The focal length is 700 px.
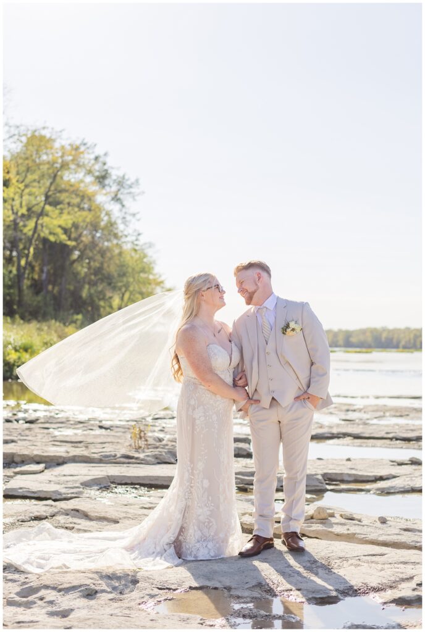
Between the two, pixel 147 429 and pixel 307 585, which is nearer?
pixel 307 585

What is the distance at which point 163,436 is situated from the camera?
41.8 feet

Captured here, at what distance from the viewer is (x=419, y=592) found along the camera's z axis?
4.66 m

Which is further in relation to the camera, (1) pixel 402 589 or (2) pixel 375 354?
(2) pixel 375 354

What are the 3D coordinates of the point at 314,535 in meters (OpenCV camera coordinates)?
(0.93, 2.02, 6.46)

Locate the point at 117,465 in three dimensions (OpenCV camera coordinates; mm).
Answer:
(-1311, 2057, 9656)

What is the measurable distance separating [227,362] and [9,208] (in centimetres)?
3730

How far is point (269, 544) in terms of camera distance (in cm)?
563

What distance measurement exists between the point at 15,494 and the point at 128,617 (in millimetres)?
4164

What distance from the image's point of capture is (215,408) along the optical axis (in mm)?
5777

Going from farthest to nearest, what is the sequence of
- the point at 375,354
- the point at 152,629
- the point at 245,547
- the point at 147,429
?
the point at 375,354 → the point at 147,429 → the point at 245,547 → the point at 152,629

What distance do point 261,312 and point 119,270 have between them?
4395cm

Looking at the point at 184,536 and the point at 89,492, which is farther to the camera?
the point at 89,492

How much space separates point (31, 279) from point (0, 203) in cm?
2076

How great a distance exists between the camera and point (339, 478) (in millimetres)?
9453

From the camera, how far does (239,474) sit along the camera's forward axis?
926 cm

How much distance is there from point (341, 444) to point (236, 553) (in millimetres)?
7639

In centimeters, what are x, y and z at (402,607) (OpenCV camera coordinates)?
(121, 185, 448)

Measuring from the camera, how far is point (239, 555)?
218 inches

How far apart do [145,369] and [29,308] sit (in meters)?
36.5

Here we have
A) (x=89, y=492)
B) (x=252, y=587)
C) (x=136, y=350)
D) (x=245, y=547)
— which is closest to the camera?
(x=252, y=587)

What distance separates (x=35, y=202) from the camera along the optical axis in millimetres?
41625

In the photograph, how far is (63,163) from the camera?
139 feet
